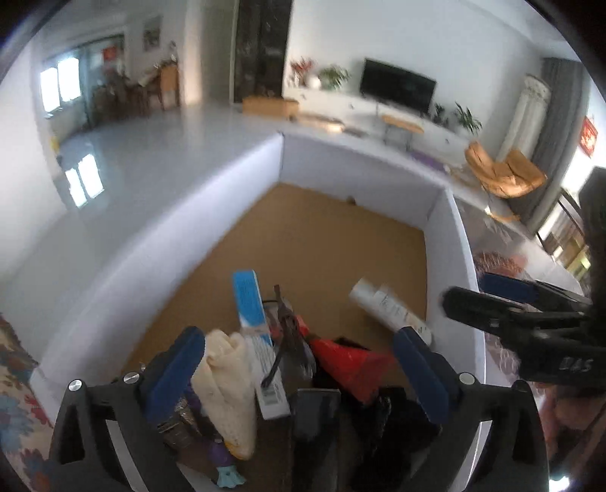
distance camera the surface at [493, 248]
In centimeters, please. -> approx. 37.6 centimeters
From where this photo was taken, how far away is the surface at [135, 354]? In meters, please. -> approx. 0.183 meters
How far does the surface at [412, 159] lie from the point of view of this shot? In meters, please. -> approx. 2.086 meters
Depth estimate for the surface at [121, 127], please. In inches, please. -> approx. 90.2 inches
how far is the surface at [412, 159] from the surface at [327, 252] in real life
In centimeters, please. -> approx. 240.2 centimeters
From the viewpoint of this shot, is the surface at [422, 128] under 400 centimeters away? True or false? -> true
